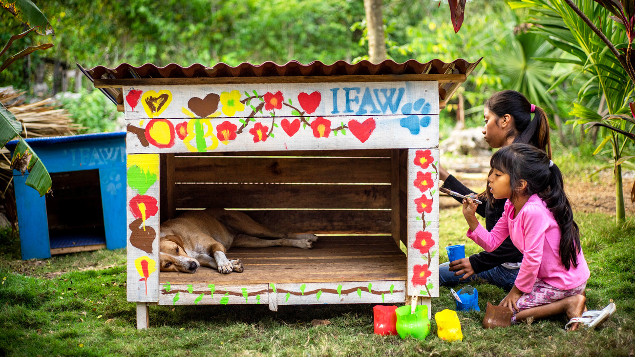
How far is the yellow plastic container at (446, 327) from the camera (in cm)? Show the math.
Edge pixels: (445, 309), (451, 341)
True size ≈ 21.6 cm
Size in the image = √((451 - 445)² + (341 - 309)²) = 33 px
Focal length ≈ 430 px
Depth = focal length · true size / size in the image = 430 · 21.6 / 33 = 281.5 cm
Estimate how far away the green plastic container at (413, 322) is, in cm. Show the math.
Edge pixels: (396, 322), (430, 322)
True size ≈ 22.8 cm
Size in the image = 430 - 396 = 34 px
Depth = focal length · true size / size in the image = 430 · 22.8 / 34 = 288.4 cm
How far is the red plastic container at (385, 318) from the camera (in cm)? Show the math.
Edge pixels: (383, 305), (383, 335)
True size ≈ 20.9 cm
Size in the image = 335 - 305 = 30 px
Depth = focal length · true size / size in the image = 430 · 20.9 / 30 = 299.6 cm
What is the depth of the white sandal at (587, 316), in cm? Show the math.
Edge pixels: (564, 327), (616, 309)
True size ≈ 36.3 cm
Size in the image = √((616 - 564)² + (327 - 309)²) = 55 px
Depth = focal length · true size / size in the image = 430 · 36.3 / 55 = 283.8 cm
